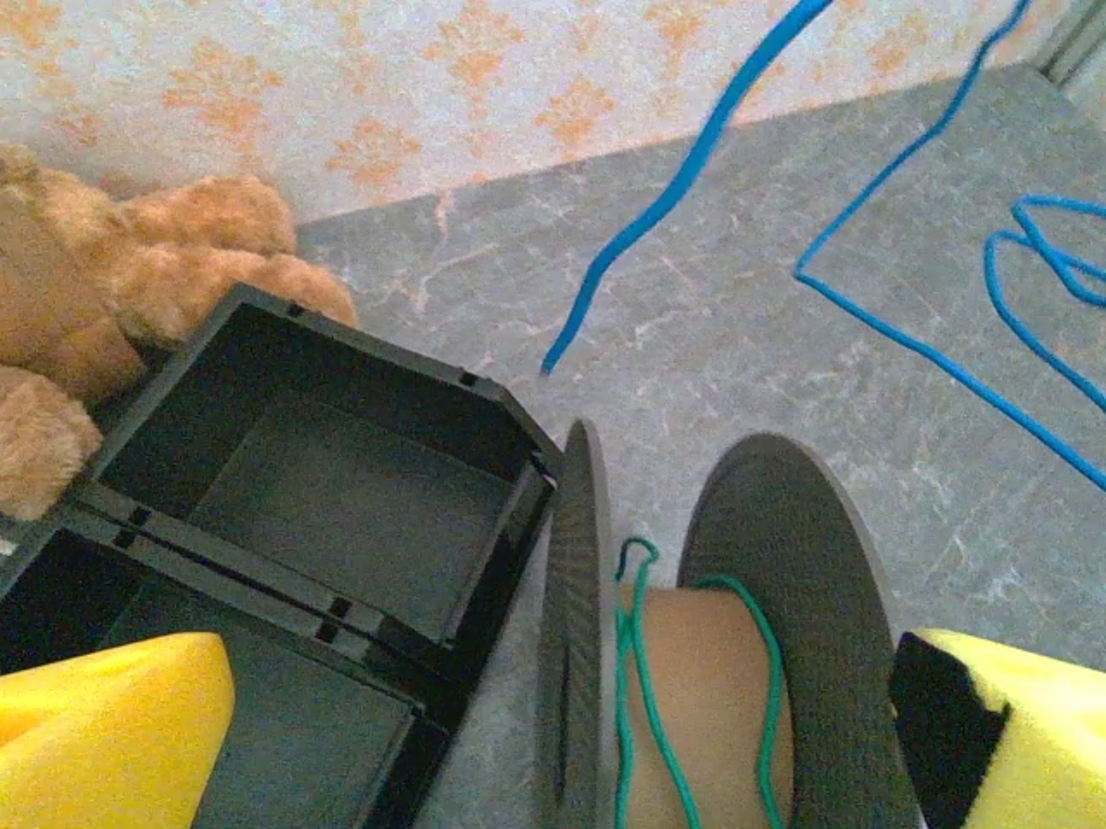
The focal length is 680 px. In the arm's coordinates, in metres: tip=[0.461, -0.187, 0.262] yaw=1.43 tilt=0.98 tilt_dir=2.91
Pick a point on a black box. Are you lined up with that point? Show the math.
Black box: at (346, 484)
Where the gripper would land if it went straight down: (488, 764)
Error right in the image ~ -0.081 m
Error up in the image ~ 0.133 m
Image right, in the arm's axes = (cos(yaw), sin(yaw)) = (cos(1.43), sin(1.43)) = (0.140, 0.990)
Image up, in the arm's axes = (-sin(yaw), cos(yaw)) = (-0.990, 0.140)
Move = error right * image right + error up * image up = -0.081 * (0.140, 0.990) + 0.133 * (-0.990, 0.140) = (-0.143, -0.062) m
New position = tip + move = (0.461, -0.187) + (-0.143, -0.062) = (0.318, -0.249) m
Distance to move = sqrt((-0.143)**2 + (-0.062)**2) = 0.156 m
Lined up (within 0.02 m)? 0.156 >= 0.02, so no
